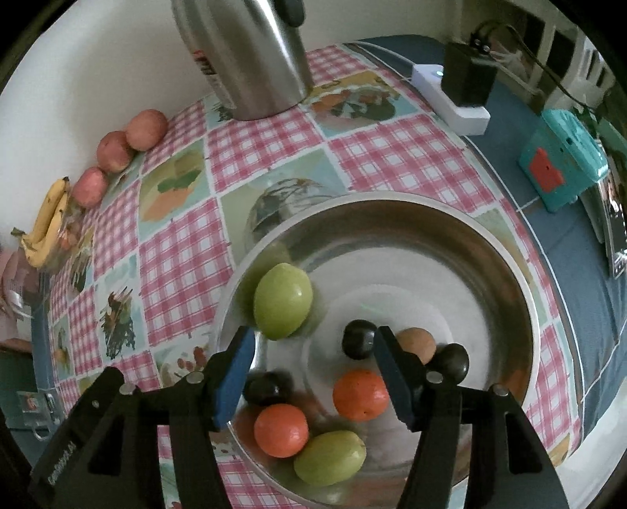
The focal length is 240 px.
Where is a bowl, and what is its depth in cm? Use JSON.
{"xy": [392, 234], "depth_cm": 17.1}
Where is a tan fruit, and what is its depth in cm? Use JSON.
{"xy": [415, 345], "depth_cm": 13.7}
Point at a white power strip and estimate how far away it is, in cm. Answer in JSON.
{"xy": [450, 98], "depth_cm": 17.3}
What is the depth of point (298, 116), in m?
0.237
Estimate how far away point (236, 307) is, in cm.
16.3
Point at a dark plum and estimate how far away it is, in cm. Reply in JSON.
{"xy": [359, 338], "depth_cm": 14.6}
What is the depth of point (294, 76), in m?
0.214
